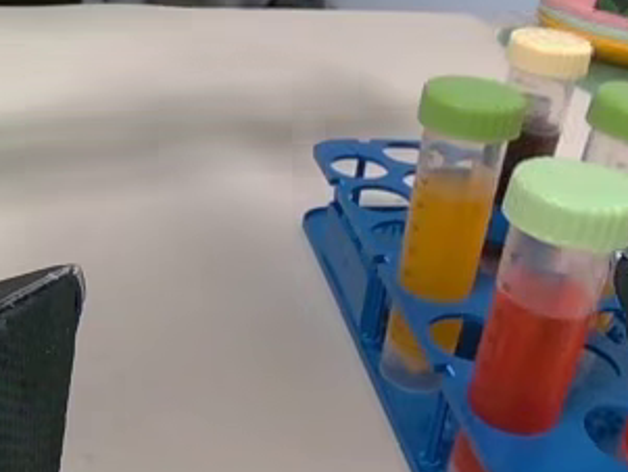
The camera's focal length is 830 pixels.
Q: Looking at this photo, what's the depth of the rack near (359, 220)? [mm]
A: 331 mm
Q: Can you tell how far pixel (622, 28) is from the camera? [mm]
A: 733 mm
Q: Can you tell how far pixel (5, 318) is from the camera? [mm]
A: 77 mm
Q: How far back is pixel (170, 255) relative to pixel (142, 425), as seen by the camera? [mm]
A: 99 mm
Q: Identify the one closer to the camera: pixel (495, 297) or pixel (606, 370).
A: pixel (495, 297)
